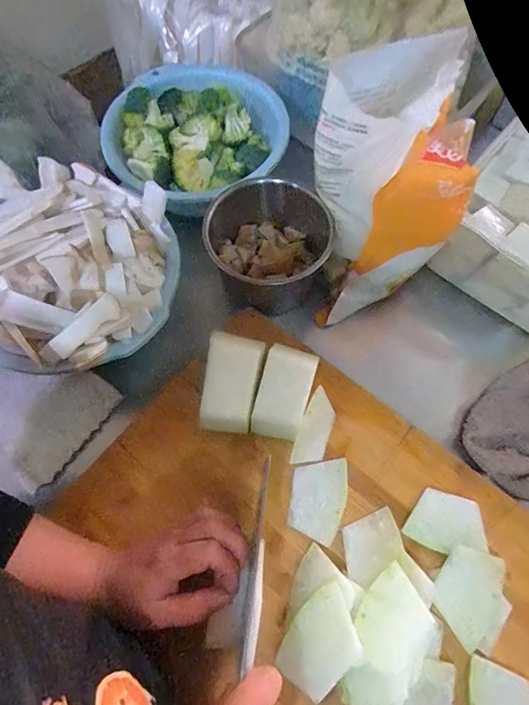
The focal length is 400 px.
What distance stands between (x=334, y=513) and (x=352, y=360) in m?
0.17

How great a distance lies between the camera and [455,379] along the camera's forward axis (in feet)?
1.46

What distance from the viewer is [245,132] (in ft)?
1.71

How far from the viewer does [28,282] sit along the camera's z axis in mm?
361

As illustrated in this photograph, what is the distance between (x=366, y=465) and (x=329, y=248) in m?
0.22

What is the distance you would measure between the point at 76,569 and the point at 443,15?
0.62 meters

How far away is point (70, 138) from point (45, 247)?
36.0 centimetres

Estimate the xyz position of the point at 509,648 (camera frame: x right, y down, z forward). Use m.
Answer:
(0.204, 0.247, 0.336)

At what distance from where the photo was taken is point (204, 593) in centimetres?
29.6

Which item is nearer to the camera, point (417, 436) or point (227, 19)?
point (417, 436)

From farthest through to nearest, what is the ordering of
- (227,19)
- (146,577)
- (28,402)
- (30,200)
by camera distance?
(227,19) → (28,402) → (30,200) → (146,577)

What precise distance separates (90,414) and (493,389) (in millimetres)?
428

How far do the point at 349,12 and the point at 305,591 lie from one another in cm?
55.3

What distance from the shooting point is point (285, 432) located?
0.37m

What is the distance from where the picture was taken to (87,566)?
0.31 m

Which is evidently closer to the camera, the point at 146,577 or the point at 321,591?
the point at 146,577

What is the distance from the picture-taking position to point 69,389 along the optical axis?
434mm

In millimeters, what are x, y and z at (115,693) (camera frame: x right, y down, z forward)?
(-86, 196, 233)

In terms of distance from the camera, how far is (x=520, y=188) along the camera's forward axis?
1.445 ft

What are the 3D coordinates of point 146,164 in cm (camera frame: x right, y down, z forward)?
(-13.7, -21.9, 47.1)

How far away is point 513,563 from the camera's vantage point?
14.08 inches

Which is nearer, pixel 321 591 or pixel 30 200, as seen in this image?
pixel 321 591

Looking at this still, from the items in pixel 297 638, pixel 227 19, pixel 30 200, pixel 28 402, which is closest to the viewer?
pixel 297 638
